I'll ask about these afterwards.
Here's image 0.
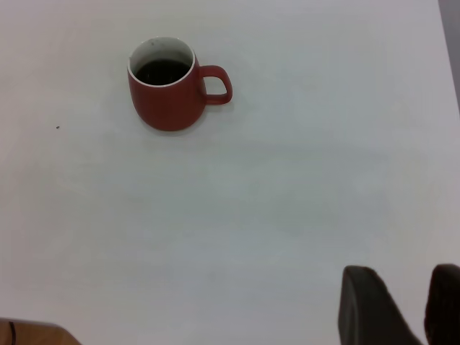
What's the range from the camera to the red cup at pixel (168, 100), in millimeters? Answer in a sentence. I'd estimate 508 millimeters.
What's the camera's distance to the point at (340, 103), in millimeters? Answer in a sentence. It's roughly 591 millimeters from the lens.
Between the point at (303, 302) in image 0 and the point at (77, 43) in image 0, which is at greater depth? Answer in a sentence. The point at (77, 43) in image 0 is farther.
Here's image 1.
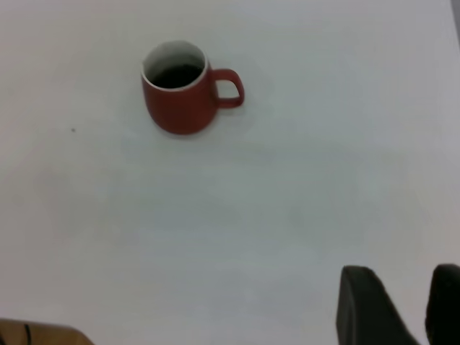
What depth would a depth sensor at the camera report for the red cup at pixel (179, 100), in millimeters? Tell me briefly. Close to 506 millimeters.
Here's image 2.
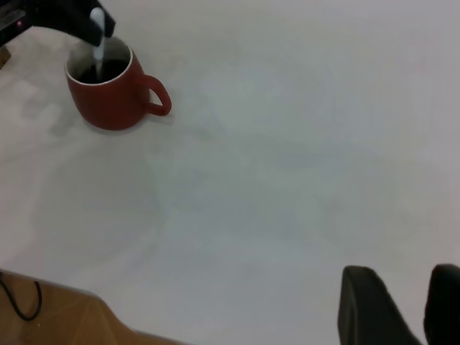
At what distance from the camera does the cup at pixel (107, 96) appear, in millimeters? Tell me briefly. Around 511 millimeters.
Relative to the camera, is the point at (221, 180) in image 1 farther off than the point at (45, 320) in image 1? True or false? true
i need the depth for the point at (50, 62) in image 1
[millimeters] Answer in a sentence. That's 642 millimeters.
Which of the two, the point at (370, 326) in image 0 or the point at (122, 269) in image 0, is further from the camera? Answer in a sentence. That's the point at (122, 269) in image 0.
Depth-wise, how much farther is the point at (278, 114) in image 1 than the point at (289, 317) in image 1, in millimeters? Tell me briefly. By about 132 millimeters.
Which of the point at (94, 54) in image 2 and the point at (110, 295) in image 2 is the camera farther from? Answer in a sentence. I'd go with the point at (94, 54) in image 2.
